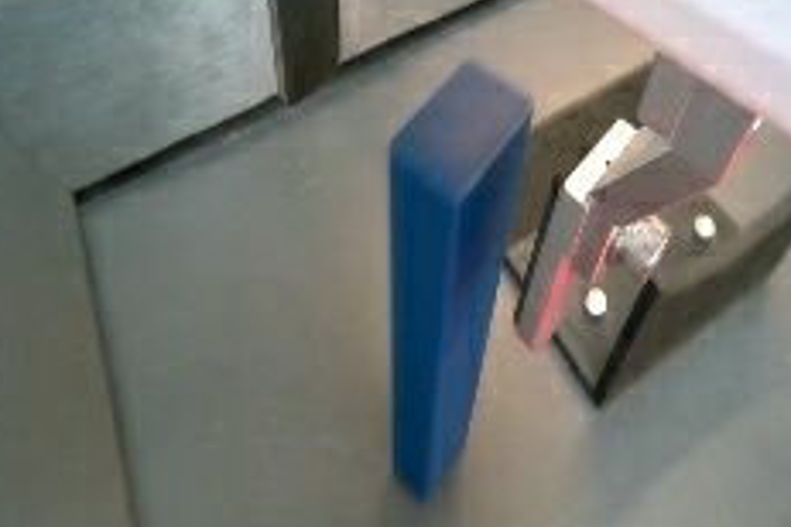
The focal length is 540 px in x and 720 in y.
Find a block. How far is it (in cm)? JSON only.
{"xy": [457, 162], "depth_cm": 11.9}
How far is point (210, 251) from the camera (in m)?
0.304
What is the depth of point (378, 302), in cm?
28.6
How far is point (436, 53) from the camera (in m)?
0.375
